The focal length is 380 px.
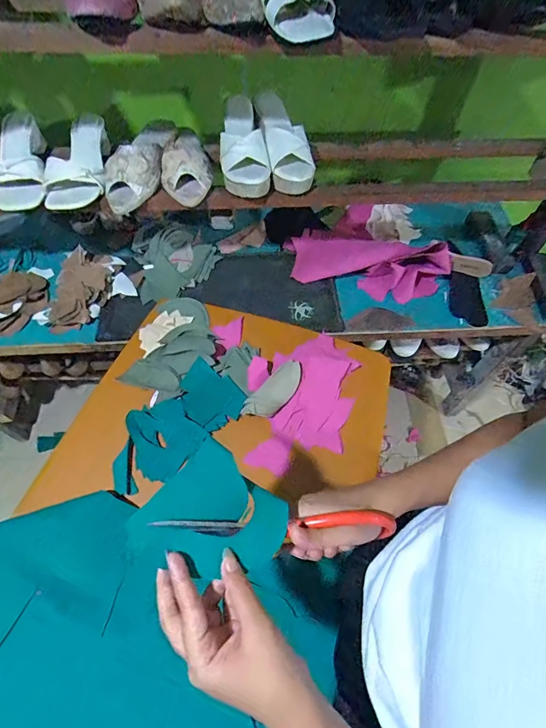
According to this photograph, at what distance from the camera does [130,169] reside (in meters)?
0.673

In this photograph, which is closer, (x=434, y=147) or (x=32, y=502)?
(x=32, y=502)

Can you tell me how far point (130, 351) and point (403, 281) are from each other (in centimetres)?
65.2

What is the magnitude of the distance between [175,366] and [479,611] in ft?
1.799

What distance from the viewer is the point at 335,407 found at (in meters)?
0.646

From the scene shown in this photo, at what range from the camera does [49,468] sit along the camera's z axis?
69.8 centimetres

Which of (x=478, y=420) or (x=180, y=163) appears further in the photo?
(x=478, y=420)

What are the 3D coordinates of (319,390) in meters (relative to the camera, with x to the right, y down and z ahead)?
(0.079, 0.045, 0.654)

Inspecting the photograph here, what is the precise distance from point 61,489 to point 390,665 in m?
0.631

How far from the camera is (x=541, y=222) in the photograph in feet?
2.869

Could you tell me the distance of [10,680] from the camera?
463 millimetres

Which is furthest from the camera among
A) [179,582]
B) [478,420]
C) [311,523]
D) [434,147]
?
[478,420]

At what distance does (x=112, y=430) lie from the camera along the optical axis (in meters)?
0.742

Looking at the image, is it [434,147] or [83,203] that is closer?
[83,203]

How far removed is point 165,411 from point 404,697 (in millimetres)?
481

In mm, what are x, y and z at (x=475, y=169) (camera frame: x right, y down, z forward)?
(507, -486, 955)

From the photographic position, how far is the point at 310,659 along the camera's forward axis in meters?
0.423

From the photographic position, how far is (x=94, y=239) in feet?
3.456

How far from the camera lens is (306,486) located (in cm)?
58.4

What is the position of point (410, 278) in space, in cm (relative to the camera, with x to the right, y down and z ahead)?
(33.4, -20.8, 93.1)

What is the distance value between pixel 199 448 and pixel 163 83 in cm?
80.9

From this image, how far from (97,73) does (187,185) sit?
17.06 inches

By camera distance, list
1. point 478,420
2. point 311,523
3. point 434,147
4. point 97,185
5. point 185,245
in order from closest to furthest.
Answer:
point 311,523
point 97,185
point 434,147
point 185,245
point 478,420
